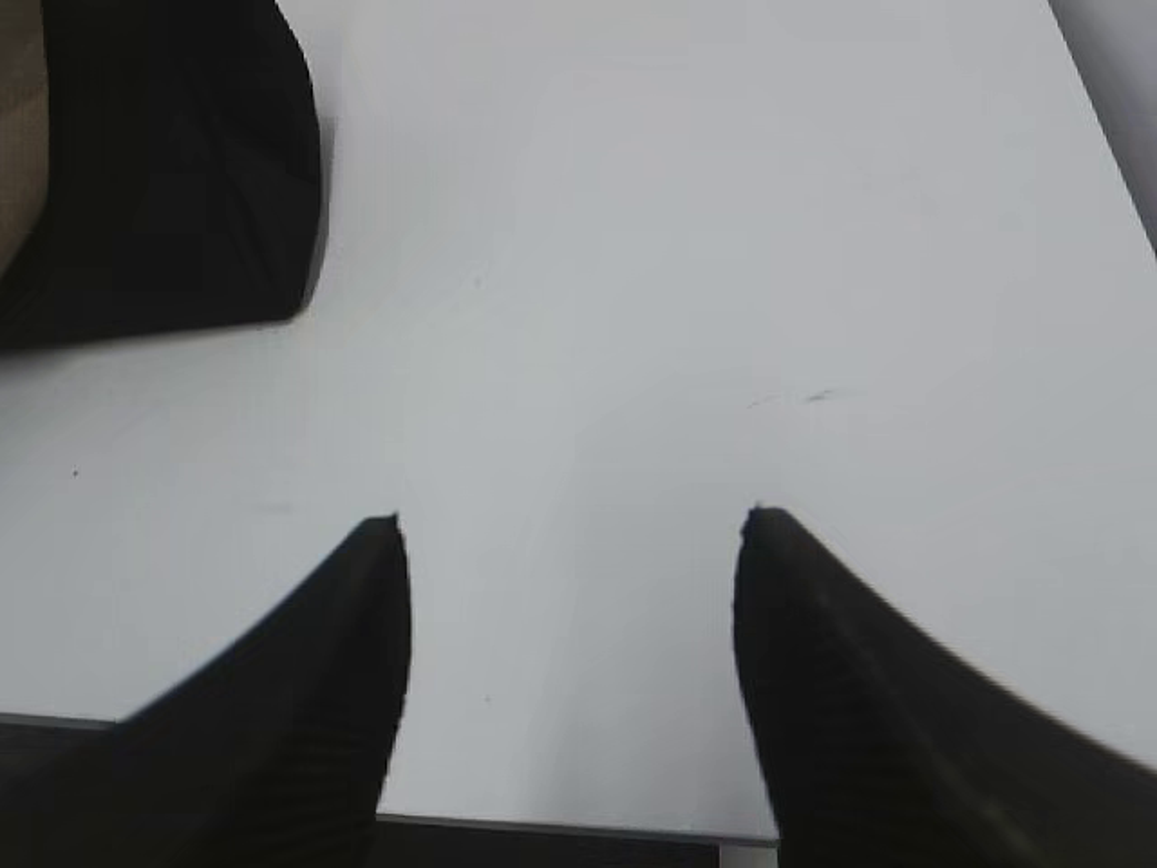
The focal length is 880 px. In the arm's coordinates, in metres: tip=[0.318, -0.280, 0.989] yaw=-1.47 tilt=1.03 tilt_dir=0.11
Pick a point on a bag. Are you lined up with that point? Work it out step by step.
Bag: at (172, 172)
Going straight down, the gripper lands at: (583, 836)
Error right in the picture ≈ -0.155 m
Error up in the picture ≈ 0.228 m
Picture right, in the arm's axes = (cos(yaw), sin(yaw)) = (cos(-1.47), sin(-1.47)) = (0.101, -0.995)
Picture up, in the arm's axes = (-sin(yaw), cos(yaw)) = (0.995, 0.101)
Move = error right × picture right + error up × picture up = -0.155 × (0.101, -0.995) + 0.228 × (0.995, 0.101) = (0.211, 0.177) m
New position = tip + move = (0.318, -0.280) + (0.211, 0.177) = (0.529, -0.103) m
Length of the move = √(0.211² + 0.177²) = 0.275 m
Lined up (within 0.02 m)? 0.275 ≥ 0.02, so no
